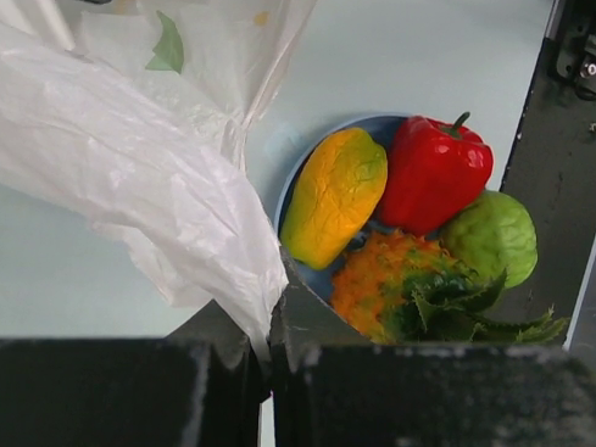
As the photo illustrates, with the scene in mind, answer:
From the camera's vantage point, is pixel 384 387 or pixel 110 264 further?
pixel 110 264

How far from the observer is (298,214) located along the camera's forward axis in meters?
0.342

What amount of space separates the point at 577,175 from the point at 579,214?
38 mm

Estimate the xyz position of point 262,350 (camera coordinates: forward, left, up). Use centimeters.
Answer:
(8.0, 0.6, -2.1)

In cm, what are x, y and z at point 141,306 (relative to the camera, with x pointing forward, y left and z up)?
(35.3, 11.7, -6.2)

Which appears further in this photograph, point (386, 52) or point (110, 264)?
point (386, 52)

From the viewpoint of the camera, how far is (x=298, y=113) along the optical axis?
14.93 inches

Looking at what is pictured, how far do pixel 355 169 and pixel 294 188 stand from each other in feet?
0.172

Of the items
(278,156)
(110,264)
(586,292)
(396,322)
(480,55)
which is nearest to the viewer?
(396,322)

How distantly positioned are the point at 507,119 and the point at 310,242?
238 millimetres

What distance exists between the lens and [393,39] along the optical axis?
40.1 cm

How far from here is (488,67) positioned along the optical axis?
43.2cm

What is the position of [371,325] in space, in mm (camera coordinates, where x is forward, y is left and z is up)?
(316, -47, -66)

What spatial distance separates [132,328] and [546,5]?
18.34 inches

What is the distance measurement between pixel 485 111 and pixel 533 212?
10.6cm

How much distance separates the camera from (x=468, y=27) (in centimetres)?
42.3

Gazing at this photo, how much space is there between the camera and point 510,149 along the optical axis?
44.6cm

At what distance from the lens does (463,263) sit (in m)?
0.331

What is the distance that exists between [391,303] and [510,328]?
0.075m

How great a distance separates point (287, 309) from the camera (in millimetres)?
96

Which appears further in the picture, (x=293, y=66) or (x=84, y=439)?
(x=293, y=66)

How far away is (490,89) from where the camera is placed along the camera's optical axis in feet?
1.426

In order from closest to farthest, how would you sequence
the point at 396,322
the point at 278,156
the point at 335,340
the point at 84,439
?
1. the point at 84,439
2. the point at 335,340
3. the point at 396,322
4. the point at 278,156
